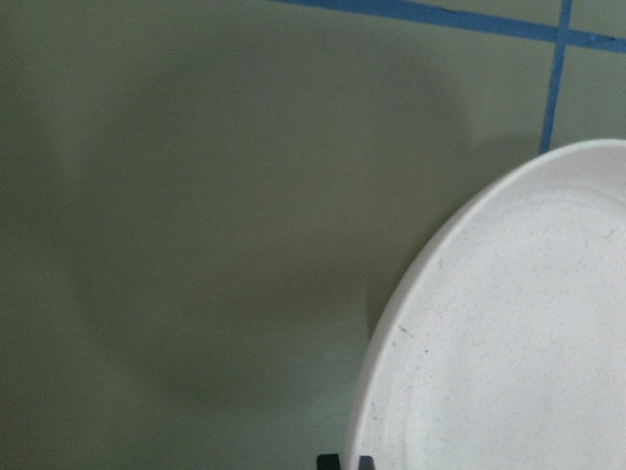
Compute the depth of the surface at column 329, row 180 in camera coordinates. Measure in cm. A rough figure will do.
That's 26 cm.
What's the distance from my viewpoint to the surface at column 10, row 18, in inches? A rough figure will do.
7 in.
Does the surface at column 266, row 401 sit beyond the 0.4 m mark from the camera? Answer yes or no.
no
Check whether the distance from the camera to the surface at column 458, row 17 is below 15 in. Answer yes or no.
yes
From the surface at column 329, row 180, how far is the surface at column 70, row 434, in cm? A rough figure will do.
19 cm
